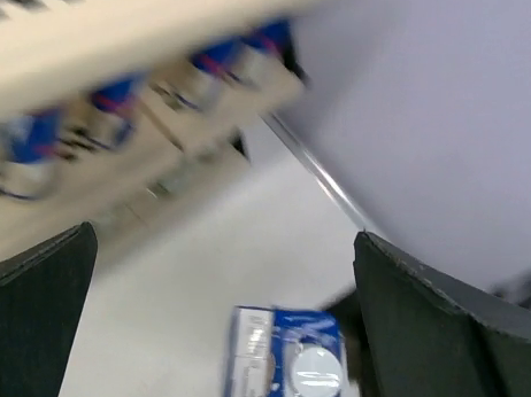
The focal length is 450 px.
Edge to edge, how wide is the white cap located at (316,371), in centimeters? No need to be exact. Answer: roughly 3 cm
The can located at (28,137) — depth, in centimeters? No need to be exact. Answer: roughly 33 cm
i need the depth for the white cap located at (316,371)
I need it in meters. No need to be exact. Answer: roughly 0.25 m
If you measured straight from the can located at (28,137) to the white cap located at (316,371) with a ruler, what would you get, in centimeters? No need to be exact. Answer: roughly 26 cm
